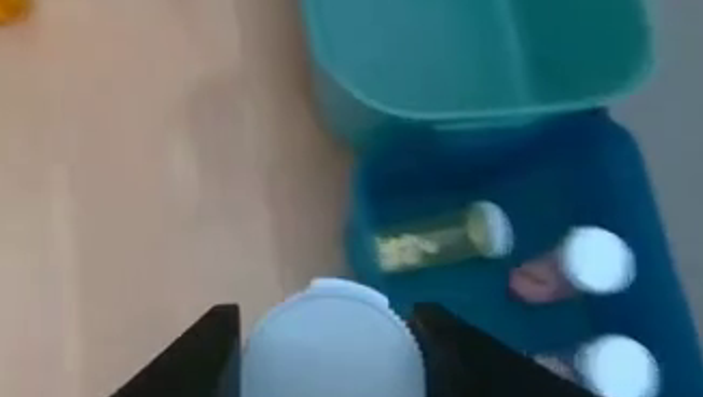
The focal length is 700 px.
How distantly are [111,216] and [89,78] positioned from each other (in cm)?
7.3

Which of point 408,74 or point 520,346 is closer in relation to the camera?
point 520,346

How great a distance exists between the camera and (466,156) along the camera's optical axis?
1.055 feet

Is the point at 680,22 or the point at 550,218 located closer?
the point at 550,218

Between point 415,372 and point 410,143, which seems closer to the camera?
point 415,372

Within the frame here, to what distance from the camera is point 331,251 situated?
0.34 metres

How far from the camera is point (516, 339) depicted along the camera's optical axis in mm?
347

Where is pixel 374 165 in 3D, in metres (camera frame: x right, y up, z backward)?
(0.008, 0.014, -0.304)

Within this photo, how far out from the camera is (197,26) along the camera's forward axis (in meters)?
0.35

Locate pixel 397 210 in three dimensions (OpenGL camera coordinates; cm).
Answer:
(2.1, -0.6, -34.9)

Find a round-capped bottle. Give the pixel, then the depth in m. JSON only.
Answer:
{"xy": [331, 374], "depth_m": 0.098}

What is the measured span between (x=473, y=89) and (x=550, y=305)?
0.12 m

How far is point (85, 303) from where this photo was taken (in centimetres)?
30.3

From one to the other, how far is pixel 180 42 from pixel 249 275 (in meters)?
0.13

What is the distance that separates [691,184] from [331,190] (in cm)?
124.9

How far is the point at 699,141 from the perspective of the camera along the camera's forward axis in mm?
1452

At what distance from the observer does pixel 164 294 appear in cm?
31.3

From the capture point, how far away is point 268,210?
0.34m
